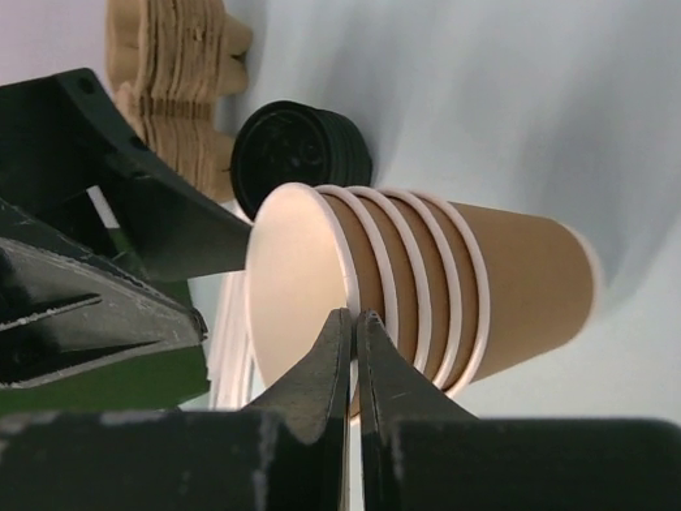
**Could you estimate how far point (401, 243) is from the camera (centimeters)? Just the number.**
16.7

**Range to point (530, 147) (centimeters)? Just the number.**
28.3

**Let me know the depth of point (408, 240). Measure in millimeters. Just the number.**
165

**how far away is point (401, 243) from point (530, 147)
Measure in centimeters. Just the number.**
15.6

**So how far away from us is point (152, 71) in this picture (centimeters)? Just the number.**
43.1

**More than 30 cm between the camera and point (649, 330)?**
No.

